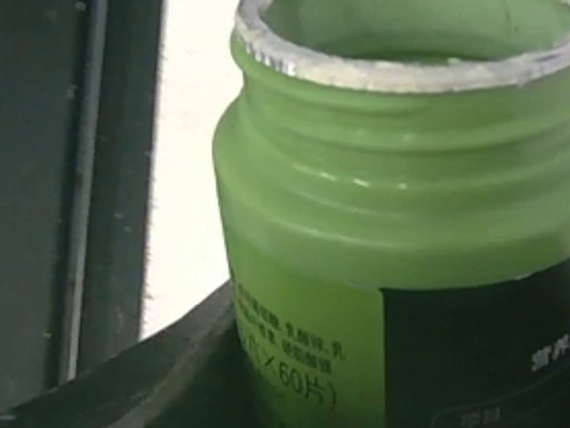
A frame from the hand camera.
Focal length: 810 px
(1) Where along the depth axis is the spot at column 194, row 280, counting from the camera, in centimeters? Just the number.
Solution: 33.4
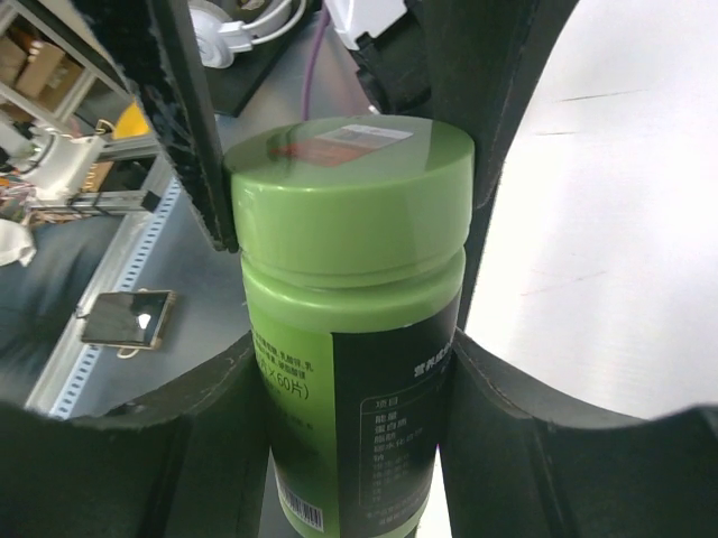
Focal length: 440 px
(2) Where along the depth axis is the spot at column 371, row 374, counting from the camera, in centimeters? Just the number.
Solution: 9.1
